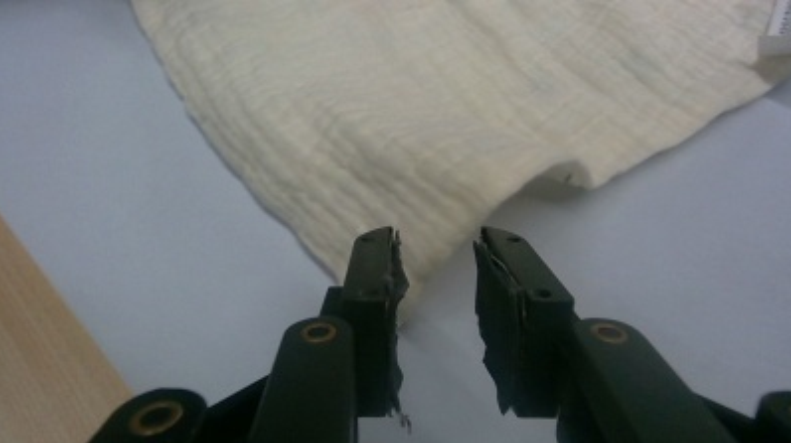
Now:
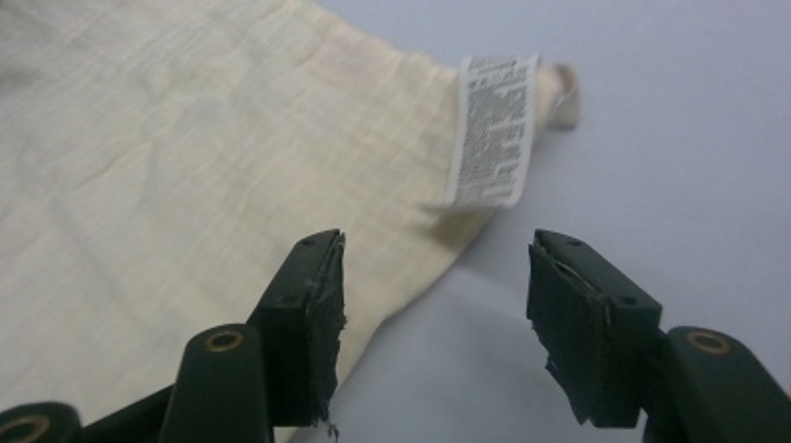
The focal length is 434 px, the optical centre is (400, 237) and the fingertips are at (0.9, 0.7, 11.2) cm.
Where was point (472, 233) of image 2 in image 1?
[784, 75]
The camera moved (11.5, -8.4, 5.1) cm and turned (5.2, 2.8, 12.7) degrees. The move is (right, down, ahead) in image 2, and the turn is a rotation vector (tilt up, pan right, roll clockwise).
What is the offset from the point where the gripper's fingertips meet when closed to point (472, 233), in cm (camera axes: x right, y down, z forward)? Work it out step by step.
In image 1: (784, 75)
Lens distortion: small
Without the rotation = (784, 75) rotated by (-5.2, -2.8, -12.7) degrees = (698, 52)
Parallax in x = 698 - 472 = 226 px
Pixels from centre = 698 - 400 = 298 px
Depth = (focal length * move right - pixels from centre * move ahead) / parallax = (434 * 11.5 - 298 * 5.1) / 226 = (4991 - 1519.8) / 226 = 3471.2 / 226 = 15.4 cm
Right of the camera = (x - centre x) * depth / focal length = (472 - 400) * 15.4 / 434 = 2.6 cm
Down from the camera = (y - centre y) * depth / focal length = (233 - 237) * 15.4 / 434 = -0.1 cm
From the fingertips = (right, down, depth) - fingertips = (2.6, -0.1, 15.4) - (0.9, 0.7, 11.2) = (1.7, -0.8, 4.2) cm
If I closed now, would that point be between the fingertips? no
